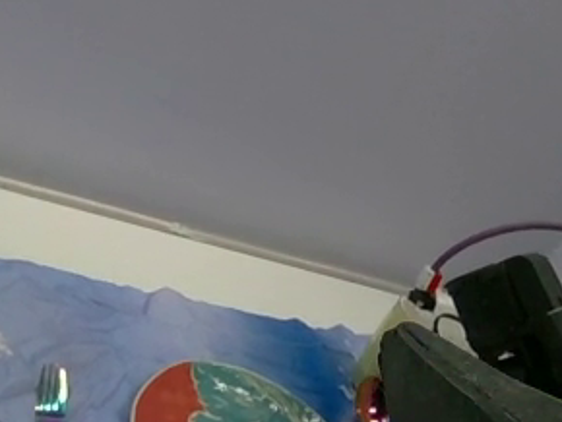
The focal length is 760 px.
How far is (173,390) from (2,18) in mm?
382

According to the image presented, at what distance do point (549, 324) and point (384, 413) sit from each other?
0.839 feet

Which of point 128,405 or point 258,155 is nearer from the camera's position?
point 128,405

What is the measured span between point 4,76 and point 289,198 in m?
0.369

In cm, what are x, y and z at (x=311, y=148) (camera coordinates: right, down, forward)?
(3.3, -7.3, 90.4)

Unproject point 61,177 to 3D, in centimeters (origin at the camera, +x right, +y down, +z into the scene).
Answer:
(-24.4, -3.8, 82.4)

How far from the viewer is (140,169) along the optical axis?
0.851 m

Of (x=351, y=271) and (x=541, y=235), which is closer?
(x=351, y=271)

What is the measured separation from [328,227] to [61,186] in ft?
1.141

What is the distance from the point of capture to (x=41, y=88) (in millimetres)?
754

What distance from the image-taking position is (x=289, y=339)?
0.804m

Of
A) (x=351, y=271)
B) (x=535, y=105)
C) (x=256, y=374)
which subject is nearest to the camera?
(x=256, y=374)

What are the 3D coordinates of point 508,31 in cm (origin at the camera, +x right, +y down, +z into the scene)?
(25.2, -19.9, 88.9)

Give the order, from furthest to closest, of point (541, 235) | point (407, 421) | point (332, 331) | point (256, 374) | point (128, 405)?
point (541, 235), point (332, 331), point (256, 374), point (128, 405), point (407, 421)

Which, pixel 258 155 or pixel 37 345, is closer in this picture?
pixel 37 345

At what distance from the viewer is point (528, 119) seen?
3.208 feet

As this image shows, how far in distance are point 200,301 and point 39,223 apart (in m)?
0.183

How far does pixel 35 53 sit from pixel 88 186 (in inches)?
6.70

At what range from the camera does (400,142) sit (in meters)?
0.939

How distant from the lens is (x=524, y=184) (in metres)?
1.047

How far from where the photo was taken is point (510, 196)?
105.2cm

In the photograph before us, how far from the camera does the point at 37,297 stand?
648 mm

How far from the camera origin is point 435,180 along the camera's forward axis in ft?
3.269
